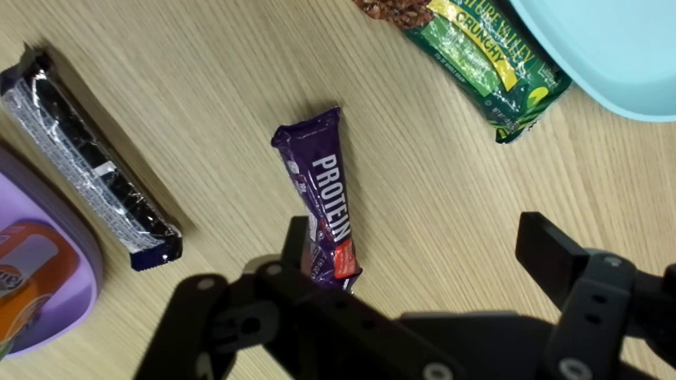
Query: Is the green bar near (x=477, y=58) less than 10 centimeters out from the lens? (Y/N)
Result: N
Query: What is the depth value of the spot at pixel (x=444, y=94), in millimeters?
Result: It's roughly 244 millimeters from the lens.
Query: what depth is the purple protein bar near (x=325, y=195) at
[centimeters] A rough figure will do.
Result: It's roughly 24 centimeters from the lens.
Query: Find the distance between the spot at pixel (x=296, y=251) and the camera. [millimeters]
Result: Depth: 127 millimeters.
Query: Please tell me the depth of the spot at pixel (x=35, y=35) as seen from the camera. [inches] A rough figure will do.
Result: 9 inches or so.
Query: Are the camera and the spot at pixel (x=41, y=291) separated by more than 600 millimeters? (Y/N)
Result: N
